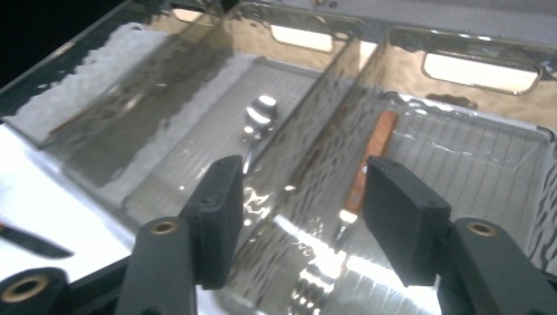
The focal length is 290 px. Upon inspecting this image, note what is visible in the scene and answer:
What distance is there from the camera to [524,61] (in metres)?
0.220

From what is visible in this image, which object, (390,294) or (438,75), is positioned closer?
(390,294)

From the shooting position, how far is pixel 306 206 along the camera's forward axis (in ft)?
0.753

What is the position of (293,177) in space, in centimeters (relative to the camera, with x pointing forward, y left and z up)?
(19.0, -1.0, -1.4)

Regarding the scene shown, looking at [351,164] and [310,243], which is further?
[351,164]

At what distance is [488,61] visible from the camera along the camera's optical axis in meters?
0.235

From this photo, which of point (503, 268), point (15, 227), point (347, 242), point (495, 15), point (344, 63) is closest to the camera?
point (503, 268)

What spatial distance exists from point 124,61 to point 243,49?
0.197 metres

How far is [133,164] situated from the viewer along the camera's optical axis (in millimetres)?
293

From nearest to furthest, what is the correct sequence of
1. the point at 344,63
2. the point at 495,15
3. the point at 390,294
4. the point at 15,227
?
the point at 390,294 < the point at 344,63 < the point at 15,227 < the point at 495,15

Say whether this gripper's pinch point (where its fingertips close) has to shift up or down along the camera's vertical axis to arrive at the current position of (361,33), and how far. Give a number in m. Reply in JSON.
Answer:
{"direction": "up", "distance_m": 0.125}

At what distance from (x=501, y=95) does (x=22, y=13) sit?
0.667 m

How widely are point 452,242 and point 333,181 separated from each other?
0.195 meters

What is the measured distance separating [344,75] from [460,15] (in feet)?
0.751

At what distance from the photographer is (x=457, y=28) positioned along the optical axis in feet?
1.174

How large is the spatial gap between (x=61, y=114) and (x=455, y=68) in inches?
18.71

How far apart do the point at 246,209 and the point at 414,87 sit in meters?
0.215

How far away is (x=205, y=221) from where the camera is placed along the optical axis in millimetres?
68

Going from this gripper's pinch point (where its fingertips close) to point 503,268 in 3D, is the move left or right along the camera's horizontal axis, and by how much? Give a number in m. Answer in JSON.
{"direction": "right", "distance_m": 0.033}

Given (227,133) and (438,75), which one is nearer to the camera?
(438,75)

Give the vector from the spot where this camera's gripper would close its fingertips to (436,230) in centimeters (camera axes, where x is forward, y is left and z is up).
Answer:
(-4.3, -3.0, -1.1)

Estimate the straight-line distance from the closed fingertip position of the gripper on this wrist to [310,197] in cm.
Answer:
12.2

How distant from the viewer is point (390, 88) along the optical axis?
12.16 inches

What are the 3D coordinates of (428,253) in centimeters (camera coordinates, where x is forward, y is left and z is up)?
(7.1, -3.8, -2.4)

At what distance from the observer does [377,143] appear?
0.860 feet

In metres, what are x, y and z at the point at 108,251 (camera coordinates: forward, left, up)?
(0.271, 0.162, -0.090)

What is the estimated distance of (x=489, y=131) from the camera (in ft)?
0.861
